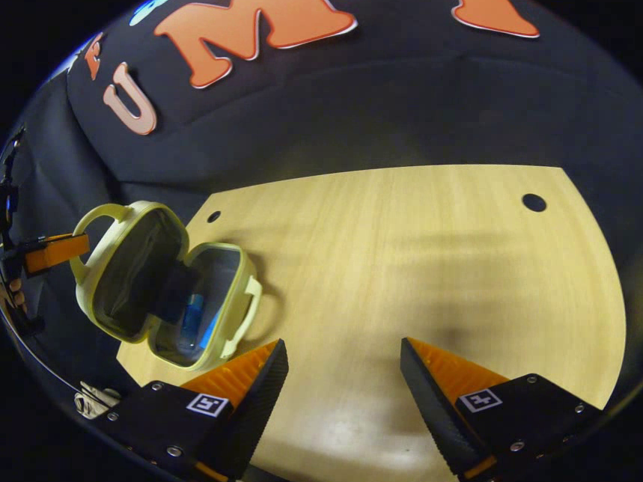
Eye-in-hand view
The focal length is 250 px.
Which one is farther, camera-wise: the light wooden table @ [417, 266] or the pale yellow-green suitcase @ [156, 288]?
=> The pale yellow-green suitcase
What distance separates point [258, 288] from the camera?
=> 41cm
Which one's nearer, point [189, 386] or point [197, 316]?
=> Point [189, 386]
